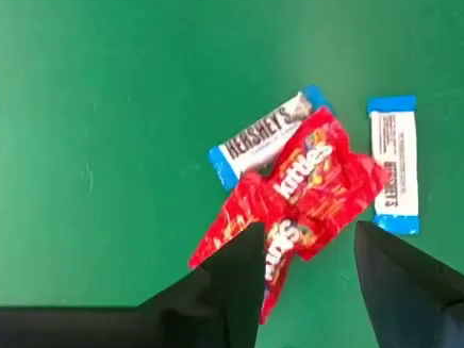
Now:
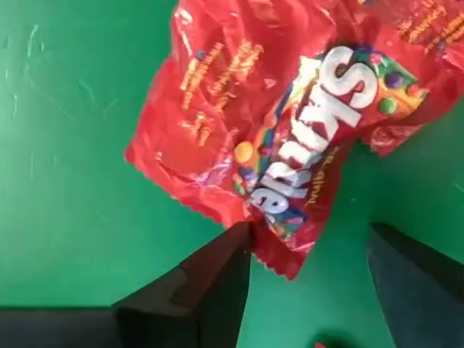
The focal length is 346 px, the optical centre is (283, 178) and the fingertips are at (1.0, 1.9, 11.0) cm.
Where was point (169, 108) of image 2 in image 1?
[216, 240]
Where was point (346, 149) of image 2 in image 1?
[289, 259]
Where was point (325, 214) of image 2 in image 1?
[281, 286]
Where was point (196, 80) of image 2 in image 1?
[230, 229]
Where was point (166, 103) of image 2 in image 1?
[215, 238]
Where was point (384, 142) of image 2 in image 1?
[305, 255]
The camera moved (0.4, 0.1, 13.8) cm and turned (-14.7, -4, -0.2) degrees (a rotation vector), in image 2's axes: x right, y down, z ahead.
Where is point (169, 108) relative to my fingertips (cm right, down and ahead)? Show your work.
In image 1: (216, 240)
Lens distortion: small
With the camera's turn undone = (216, 240) rotated by (14.7, 4, 0.2) degrees = (242, 150)
Parallax in x = 242 - 169 = 73 px
Pixels from centre = 242 - 283 = -41 px
Depth = (focal length * move right - pixels from centre * move ahead) / parallax = (346 * 0.4 - (-41) * 13.8) / 73 = (138.4 - (-565.8)) / 73 = 704.2 / 73 = 9.6 cm
Right of the camera = (x - centre x) * depth / focal length = (169 - 283) * 9.6 / 346 = -3.2 cm
Down from the camera = (y - centre y) * depth / focal length = (108 - 178) * 9.6 / 346 = -1.9 cm
From the fingertips = (right, down, depth) - fingertips = (-3.2, -1.9, 9.6) - (1.0, 1.9, 11.0) = (-4.2, -3.8, -1.4) cm
Between the fingers? no
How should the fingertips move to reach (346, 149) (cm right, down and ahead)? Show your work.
In image 1: (289, 259)
Lens distortion: small
With the camera's turn undone = (289, 259) rotated by (14.7, 4, 0.2) degrees = (313, 169)
Parallax in x = 313 - 346 = -33 px
Pixels from centre = 313 - 283 = 30 px
Depth = (focal length * move right - pixels from centre * move ahead) / parallax = (346 * 0.4 - 30 * 13.8) / (-33) = (138.4 - 414) / (-33) = -275.6 / (-33) = 8.4 cm
Right of the camera = (x - centre x) * depth / focal length = (346 - 283) * 8.4 / 346 = 1.5 cm
Down from the camera = (y - centre y) * depth / focal length = (149 - 178) * 8.4 / 346 = -0.7 cm
From the fingertips = (right, down, depth) - fingertips = (1.5, -0.7, 8.4) - (1.0, 1.9, 11.0) = (0.5, -2.6, -2.6) cm
Between the fingers? no
